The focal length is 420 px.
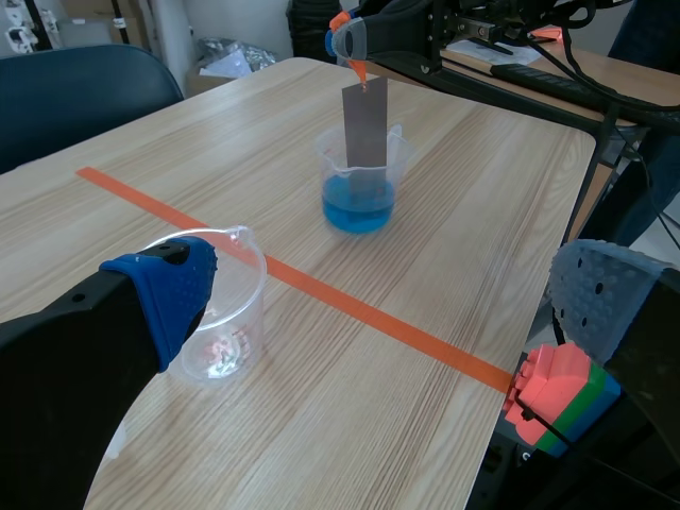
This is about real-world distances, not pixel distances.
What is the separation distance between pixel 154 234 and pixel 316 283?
17.9 centimetres

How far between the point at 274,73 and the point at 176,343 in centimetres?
79.7

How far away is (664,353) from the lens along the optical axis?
78 mm

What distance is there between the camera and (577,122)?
665 millimetres

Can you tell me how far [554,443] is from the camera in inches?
12.11

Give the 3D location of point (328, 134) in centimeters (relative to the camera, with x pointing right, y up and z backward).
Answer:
(-1.5, 13.2, -43.0)

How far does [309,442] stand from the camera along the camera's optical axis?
278mm

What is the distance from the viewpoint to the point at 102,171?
0.509 m

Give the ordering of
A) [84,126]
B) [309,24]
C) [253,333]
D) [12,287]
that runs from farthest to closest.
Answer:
[309,24] > [84,126] > [12,287] > [253,333]

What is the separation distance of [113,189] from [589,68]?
0.948 metres

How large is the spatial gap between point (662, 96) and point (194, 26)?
92.52 inches

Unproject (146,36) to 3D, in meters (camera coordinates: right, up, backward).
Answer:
(-1.073, 1.229, -2.247)

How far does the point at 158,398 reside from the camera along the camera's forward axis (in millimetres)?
294

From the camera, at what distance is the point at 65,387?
0.067 metres

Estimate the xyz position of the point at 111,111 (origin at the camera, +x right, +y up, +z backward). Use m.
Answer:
(-0.366, 0.239, -0.652)

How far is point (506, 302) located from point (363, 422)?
180mm

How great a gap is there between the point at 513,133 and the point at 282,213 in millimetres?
408

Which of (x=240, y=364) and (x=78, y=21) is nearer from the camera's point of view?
(x=240, y=364)

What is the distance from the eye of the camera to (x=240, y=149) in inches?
22.38

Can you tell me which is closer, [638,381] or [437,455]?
[638,381]

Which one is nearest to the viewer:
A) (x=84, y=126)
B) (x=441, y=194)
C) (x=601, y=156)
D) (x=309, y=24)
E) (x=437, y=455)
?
(x=437, y=455)

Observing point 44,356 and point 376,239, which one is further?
point 376,239

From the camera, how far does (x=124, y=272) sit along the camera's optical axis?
8.4cm
